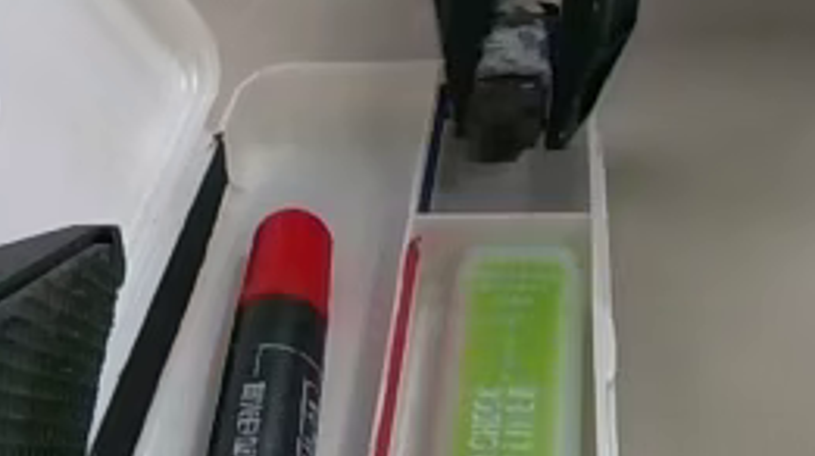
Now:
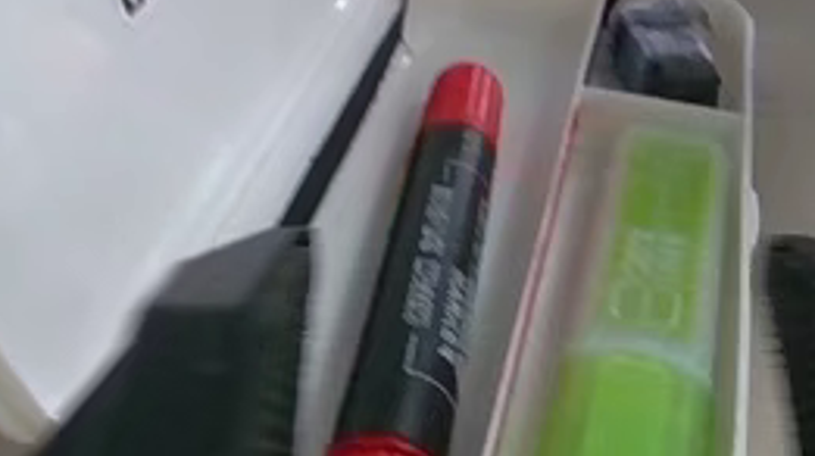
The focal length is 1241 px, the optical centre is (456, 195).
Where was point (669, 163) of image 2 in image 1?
[514, 293]
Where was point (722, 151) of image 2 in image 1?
[573, 260]
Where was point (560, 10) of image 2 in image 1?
[396, 114]
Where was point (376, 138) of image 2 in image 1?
[204, 314]
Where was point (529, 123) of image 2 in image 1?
[371, 259]
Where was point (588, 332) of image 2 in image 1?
out of view
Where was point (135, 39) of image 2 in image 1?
out of view
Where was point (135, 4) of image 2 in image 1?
out of view
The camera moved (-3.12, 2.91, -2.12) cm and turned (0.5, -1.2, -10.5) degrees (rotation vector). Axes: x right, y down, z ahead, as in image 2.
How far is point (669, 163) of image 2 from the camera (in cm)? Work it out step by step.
In image 1: (514, 293)
Lens distortion: small
With the camera's turn undone = (514, 293) rotated by (-0.5, 1.2, 10.5) degrees = (520, 315)
Parallax in y = 315 − 163 = 152 px
Pixels from centre = 315 − 195 = 120 px
Depth = (focal length × move down − pixels from centre × move ahead) ÷ parallax = (1241 × 2.91 − 120 × (-2.12)) ÷ 152 = (3611.31 − (-254.4)) ÷ 152 = 3865.71 ÷ 152 = 25.4 cm
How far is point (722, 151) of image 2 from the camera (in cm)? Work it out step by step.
In image 1: (573, 260)
Lens distortion: small
With the camera's turn undone = (573, 260) rotated by (-0.5, 1.2, 10.5) degrees = (584, 294)
Parallax in y = 294 − 151 = 143 px
Pixels from centre = 294 − 195 = 99 px
Depth = (focal length × move down − pixels from centre × move ahead) ÷ parallax = (1241 × 2.91 − 99 × (-2.12)) ÷ 143 = (3611.31 − (-209.88)) ÷ 143 = 3821.19 ÷ 143 = 26.7 cm
